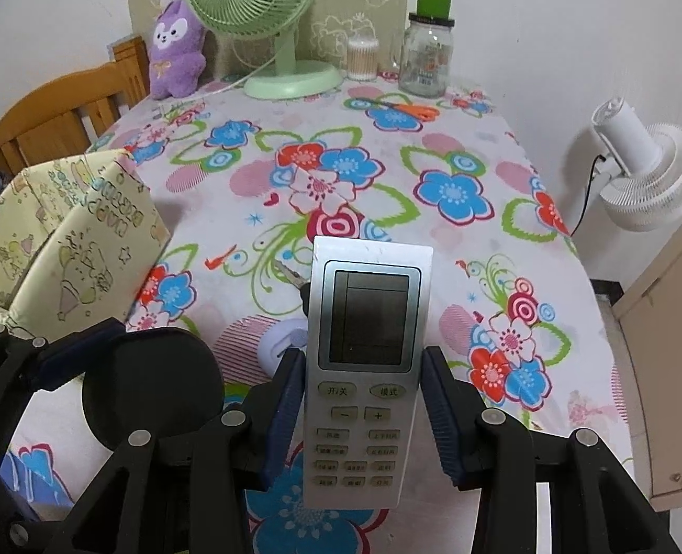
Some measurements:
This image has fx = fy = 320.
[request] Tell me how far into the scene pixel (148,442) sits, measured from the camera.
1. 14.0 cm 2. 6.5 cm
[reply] 2
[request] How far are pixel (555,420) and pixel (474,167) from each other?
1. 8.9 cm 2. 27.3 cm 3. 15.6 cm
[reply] 2
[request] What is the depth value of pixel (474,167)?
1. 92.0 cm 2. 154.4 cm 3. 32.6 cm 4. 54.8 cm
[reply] 3
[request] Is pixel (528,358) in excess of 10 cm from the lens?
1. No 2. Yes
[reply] 2
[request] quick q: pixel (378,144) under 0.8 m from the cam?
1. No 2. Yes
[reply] 2
